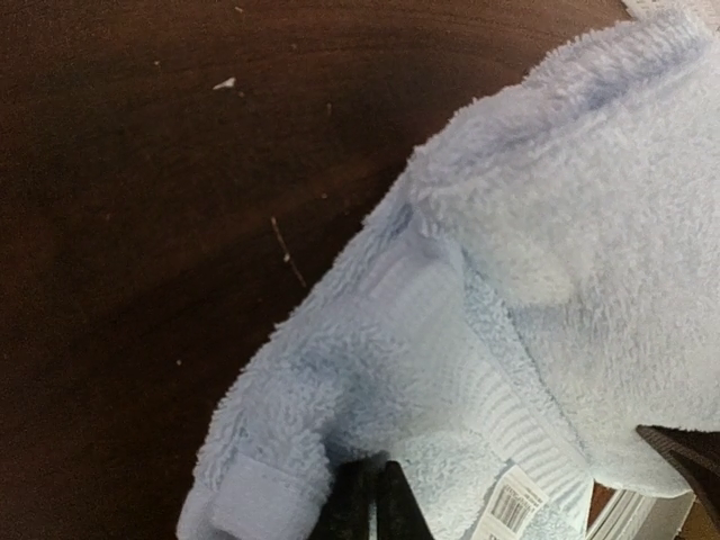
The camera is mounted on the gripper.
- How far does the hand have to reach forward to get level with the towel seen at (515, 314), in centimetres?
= 2.6
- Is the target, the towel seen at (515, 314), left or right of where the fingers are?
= right
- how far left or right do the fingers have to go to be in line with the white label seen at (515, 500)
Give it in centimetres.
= 5.3 right
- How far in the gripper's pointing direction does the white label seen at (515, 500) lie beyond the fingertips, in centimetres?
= 1.1
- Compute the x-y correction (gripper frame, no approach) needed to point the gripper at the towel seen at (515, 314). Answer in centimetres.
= 4.0 right / 3.6 up
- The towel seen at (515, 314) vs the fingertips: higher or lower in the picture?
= higher
